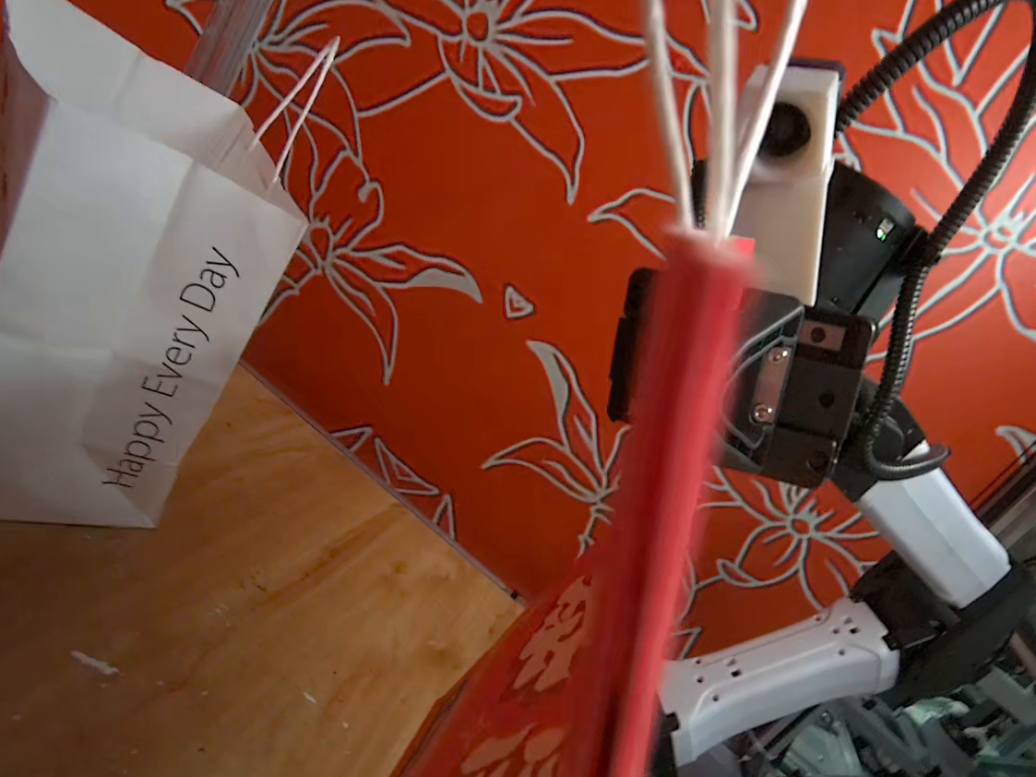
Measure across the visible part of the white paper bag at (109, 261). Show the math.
Actual size ≈ 33.5 cm
Endpoints: (32, 520), (168, 67)
Size in pixels = sqrt((168 - 32)^2 + (520 - 67)^2) = 473 px
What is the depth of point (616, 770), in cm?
7.7
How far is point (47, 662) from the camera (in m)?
0.379
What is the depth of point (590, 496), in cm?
81.2
